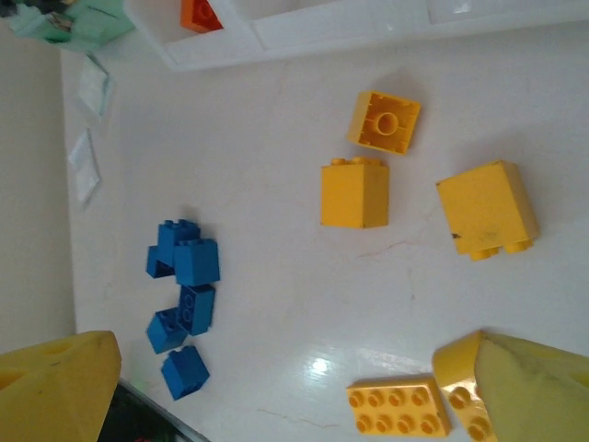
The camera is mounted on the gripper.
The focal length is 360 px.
distance from camera to pixel (127, 336): 521 mm
shallower of pixel (296, 19) and pixel (285, 120): pixel (296, 19)
pixel (247, 349) depth estimate: 340 mm
camera-to-pixel (52, 384) distance: 70 mm
